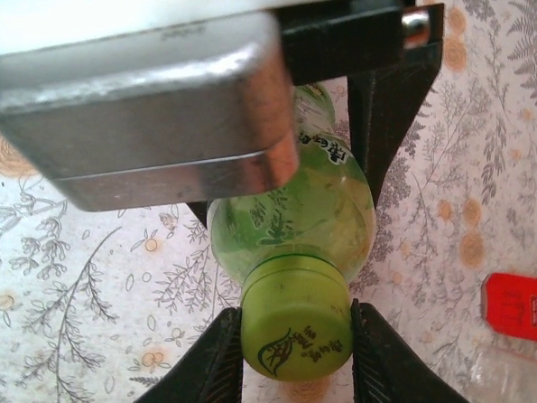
<question>If the picture were rotated 270 degrees clockwise, would the red bottle at [525, 307] appear below or above the yellow-green cap at [297, 334]?</question>
<answer>Above</answer>
<question>Which side of the yellow-green cap at [297, 334] would I tap, right or left as seen in the image, to move it farther from the red bottle at [525, 307]?</question>
<answer>Right</answer>
